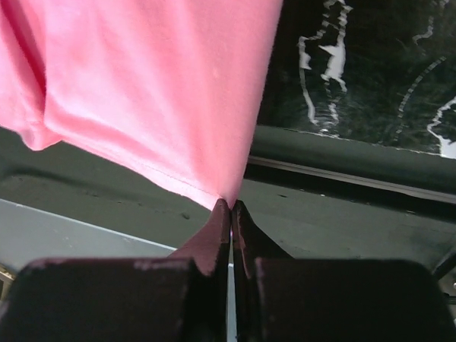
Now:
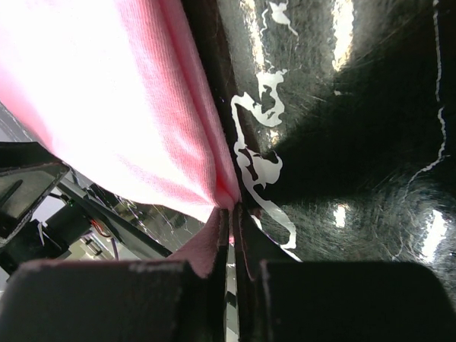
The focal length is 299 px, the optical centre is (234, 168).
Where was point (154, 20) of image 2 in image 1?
out of view
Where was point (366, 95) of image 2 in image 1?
moved
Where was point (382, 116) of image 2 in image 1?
moved
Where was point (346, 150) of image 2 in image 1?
moved
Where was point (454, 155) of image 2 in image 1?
moved
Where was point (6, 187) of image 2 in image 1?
out of view
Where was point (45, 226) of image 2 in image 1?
out of view
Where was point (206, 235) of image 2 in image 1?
on the gripper
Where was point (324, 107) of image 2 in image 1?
moved
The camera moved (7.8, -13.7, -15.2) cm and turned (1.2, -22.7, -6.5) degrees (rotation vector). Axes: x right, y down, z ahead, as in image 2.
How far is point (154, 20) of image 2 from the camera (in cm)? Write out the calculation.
Match in image 1: out of view, so can't triangulate
Depth by eye ≈ 8.8 cm
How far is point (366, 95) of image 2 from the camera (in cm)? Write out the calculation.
Match in image 1: it moved, so can't triangulate
Depth by eye ≈ 7.1 cm
